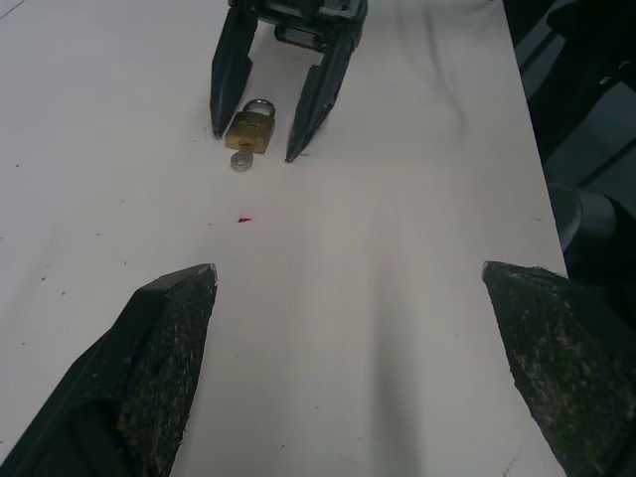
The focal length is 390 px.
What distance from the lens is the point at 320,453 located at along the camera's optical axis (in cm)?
14.4

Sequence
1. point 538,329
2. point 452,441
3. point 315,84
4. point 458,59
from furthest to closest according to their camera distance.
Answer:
1. point 458,59
2. point 315,84
3. point 452,441
4. point 538,329

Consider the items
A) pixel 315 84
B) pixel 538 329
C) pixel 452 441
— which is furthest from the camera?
pixel 315 84

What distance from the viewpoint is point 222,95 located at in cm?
21.4

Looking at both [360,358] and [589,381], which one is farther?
[360,358]

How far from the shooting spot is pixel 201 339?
0.297 feet

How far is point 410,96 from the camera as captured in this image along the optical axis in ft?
0.859

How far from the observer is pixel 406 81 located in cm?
27.0

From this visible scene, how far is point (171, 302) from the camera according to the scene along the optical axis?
0.241ft

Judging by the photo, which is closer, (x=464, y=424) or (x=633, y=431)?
(x=633, y=431)

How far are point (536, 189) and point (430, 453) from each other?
16.3cm

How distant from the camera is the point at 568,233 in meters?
0.358

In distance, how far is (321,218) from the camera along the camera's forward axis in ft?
0.663

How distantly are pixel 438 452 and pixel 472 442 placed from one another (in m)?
0.014

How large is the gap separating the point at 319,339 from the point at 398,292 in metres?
0.044

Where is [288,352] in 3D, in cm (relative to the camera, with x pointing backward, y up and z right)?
(-16.2, -4.7, -1.3)

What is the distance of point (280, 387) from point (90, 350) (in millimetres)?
99

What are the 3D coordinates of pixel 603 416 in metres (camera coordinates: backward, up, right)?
(-0.061, -0.028, 0.045)

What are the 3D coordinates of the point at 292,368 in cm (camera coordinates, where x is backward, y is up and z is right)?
(-15.9, -5.2, -1.1)

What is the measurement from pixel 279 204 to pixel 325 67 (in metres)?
0.076

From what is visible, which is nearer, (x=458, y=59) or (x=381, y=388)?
(x=381, y=388)

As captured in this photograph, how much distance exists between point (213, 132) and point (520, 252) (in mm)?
179

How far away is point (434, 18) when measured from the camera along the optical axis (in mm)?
324
